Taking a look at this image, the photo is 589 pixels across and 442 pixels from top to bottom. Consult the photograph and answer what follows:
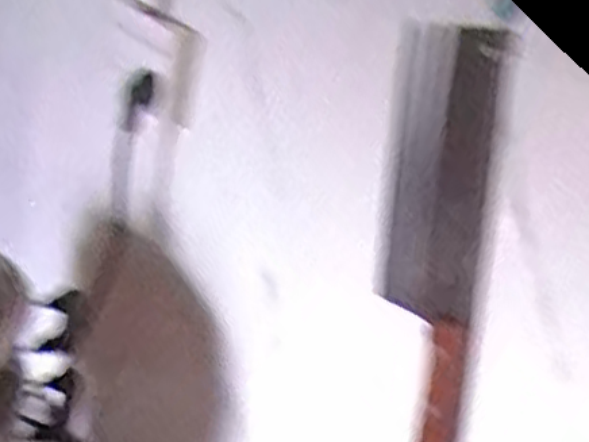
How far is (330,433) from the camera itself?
86.8 centimetres

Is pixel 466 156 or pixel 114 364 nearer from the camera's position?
pixel 466 156

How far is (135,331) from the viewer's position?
984mm

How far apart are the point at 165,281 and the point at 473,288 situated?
45.4 centimetres

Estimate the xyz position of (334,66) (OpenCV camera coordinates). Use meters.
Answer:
(0.034, -0.131, 0.768)

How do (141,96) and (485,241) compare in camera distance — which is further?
(141,96)

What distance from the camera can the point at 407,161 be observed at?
61.4cm

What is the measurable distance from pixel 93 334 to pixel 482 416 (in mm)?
495

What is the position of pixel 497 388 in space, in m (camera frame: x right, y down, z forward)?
(0.131, 0.108, 0.578)

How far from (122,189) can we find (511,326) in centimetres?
44.2

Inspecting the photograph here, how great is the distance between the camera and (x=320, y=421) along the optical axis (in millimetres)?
868

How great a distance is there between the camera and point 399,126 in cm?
61.6

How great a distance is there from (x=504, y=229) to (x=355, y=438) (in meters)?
0.38

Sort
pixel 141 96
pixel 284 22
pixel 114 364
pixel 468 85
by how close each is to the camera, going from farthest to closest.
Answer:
pixel 114 364
pixel 141 96
pixel 284 22
pixel 468 85

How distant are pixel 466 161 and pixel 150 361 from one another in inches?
21.54

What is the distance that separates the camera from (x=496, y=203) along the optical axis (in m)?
0.55

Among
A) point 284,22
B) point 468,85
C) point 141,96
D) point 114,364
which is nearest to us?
point 468,85

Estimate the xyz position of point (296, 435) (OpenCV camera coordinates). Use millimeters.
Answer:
(2, 211, 877)

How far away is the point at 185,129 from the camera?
0.86 m

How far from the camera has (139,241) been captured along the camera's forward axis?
909 mm

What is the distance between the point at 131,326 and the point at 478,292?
50.6 cm

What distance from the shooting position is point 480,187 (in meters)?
0.56

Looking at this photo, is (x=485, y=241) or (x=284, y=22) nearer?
(x=485, y=241)
